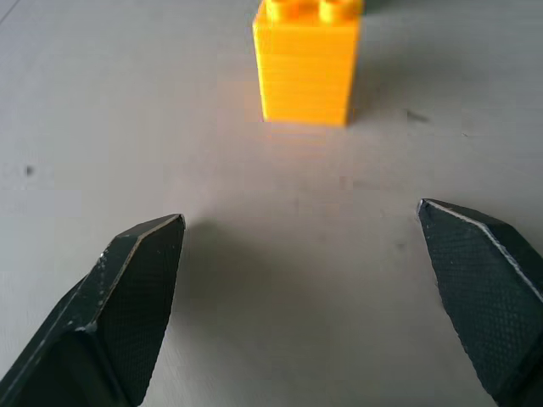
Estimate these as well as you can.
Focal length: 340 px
When pixel 381,217 and pixel 508,335 are compared by camera distance, the farther is pixel 381,217.
In this image, the depth of pixel 429,153 is roughly 4.4 inches.
The depth at pixel 258,390 is 3.2 inches.
